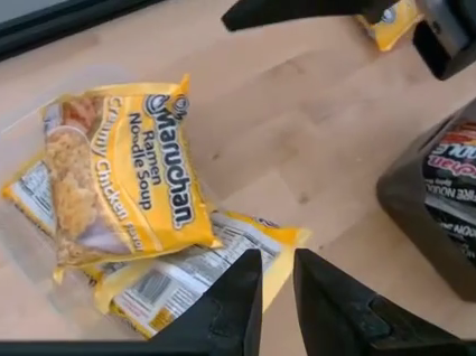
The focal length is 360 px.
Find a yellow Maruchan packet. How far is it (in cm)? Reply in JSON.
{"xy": [129, 206], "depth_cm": 24.9}
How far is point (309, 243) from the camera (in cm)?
36.3
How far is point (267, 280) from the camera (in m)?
0.235
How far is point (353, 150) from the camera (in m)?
0.397
